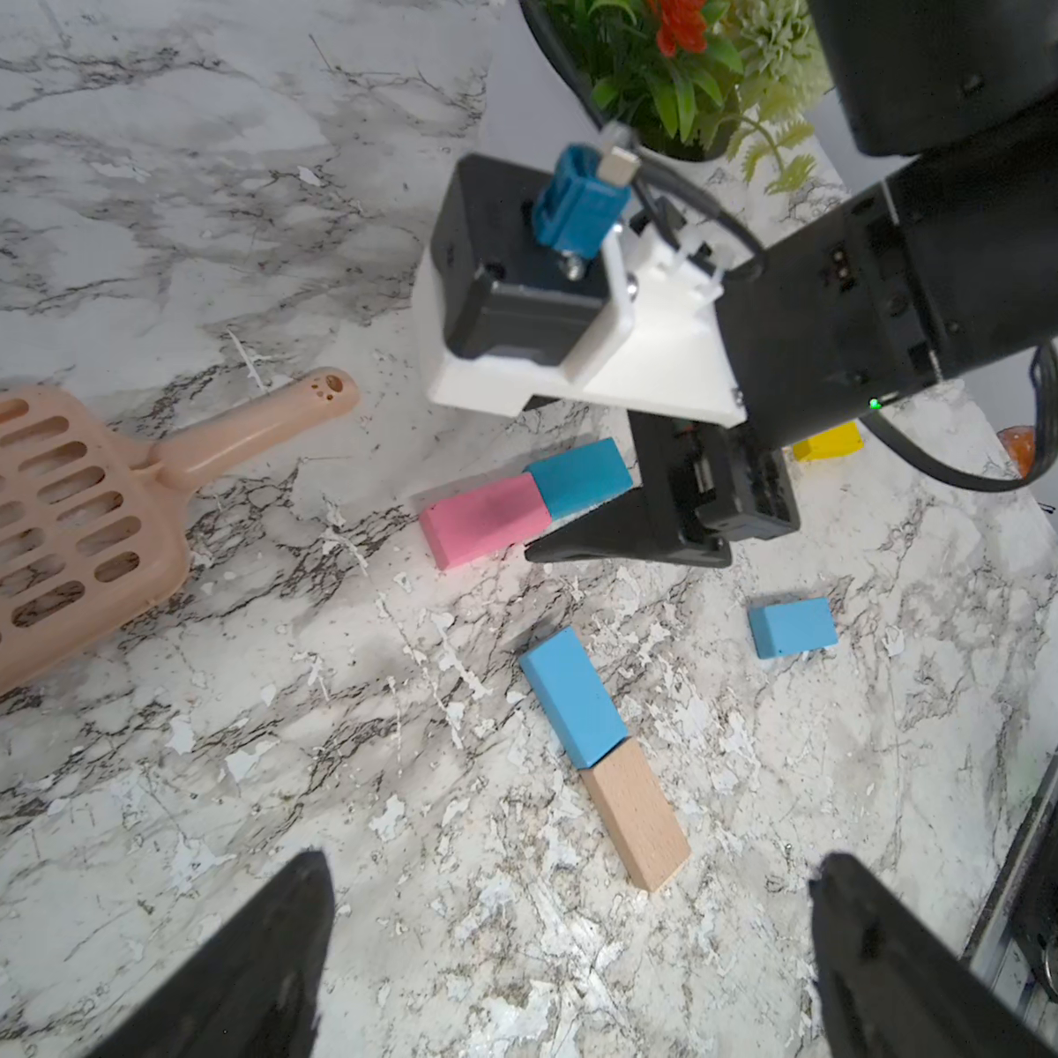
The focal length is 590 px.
From where the picture was taken, the tan block is about 280 millimeters away.
The width of the tan block is 32 millimeters.
